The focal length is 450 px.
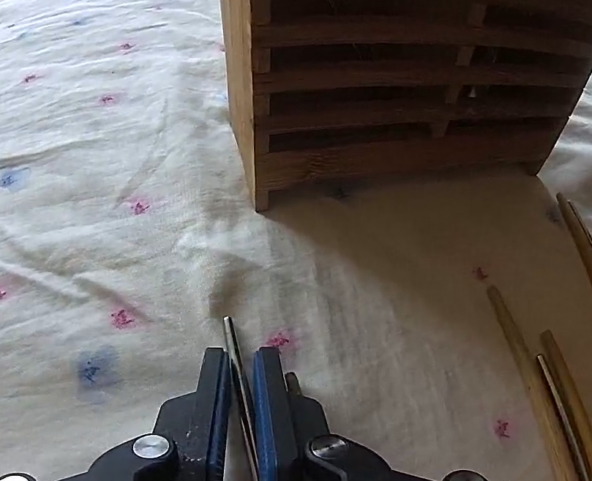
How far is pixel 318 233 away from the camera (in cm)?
15.7

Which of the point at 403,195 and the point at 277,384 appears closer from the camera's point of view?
the point at 277,384

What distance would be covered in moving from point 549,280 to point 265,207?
113mm

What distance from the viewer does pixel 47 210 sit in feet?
0.496

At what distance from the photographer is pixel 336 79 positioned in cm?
12.6

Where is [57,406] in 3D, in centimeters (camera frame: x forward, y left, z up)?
(10.9, 6.6, -4.8)

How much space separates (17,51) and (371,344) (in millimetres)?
260

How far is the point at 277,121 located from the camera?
0.133 metres

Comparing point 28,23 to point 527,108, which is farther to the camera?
point 28,23

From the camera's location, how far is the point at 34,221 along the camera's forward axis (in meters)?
0.147

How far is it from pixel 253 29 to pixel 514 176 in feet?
0.458

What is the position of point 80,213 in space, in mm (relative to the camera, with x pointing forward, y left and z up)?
(152, 79, 10)

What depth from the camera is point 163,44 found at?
0.230 meters

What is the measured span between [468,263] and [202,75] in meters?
0.151

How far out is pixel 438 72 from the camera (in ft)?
0.436

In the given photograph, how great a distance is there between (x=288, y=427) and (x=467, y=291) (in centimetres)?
9.1

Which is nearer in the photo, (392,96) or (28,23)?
(392,96)

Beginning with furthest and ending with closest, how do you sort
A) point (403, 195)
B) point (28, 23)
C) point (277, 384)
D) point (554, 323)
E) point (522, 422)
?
point (28, 23) → point (403, 195) → point (554, 323) → point (522, 422) → point (277, 384)

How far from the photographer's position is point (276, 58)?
0.118 metres

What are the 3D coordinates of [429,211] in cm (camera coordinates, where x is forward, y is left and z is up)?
(16.9, -5.2, 1.1)

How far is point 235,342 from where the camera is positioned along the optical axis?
129mm

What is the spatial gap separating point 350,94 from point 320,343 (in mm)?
77

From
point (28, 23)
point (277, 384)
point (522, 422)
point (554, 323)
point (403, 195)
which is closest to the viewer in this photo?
point (277, 384)
